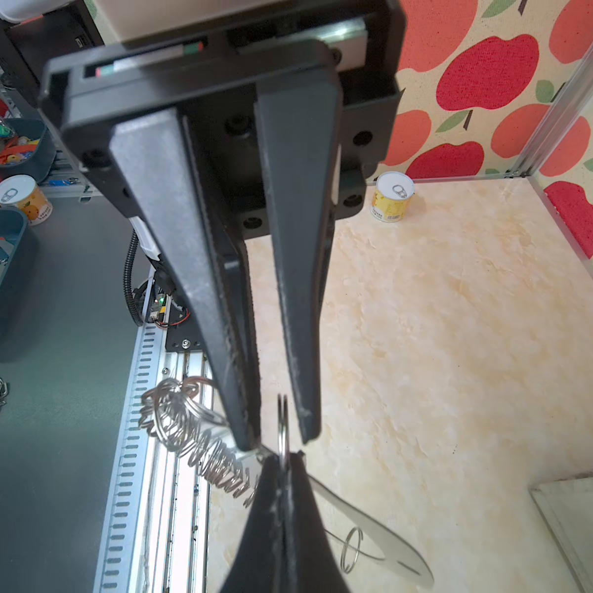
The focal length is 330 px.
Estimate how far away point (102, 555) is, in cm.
41.1
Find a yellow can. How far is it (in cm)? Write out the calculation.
Pixel: (393, 184)
Edge pixels: (374, 193), (410, 200)
Span in pixels = √((410 - 374)² + (200 - 193)²) = 37 px
True span ≈ 6.9 cm
Distance = focal length · true span / span in pixels = 330 · 6.9 / 37 = 61.5 cm
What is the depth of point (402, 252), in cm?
65.5
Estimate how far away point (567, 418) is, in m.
0.495
